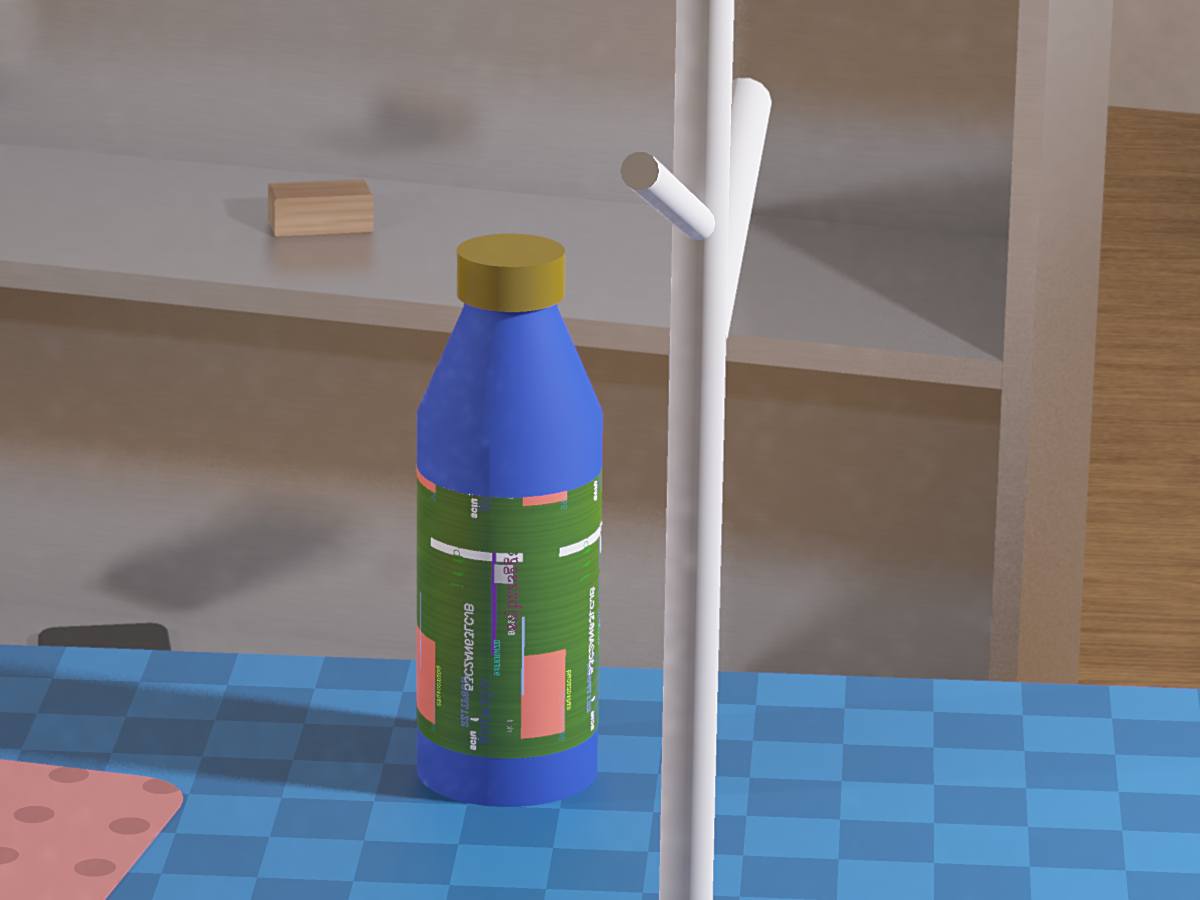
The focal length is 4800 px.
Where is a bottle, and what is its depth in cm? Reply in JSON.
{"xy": [508, 540], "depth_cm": 132.8}
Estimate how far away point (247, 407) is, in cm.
255.3
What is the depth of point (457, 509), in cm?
132.9
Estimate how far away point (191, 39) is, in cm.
249.1
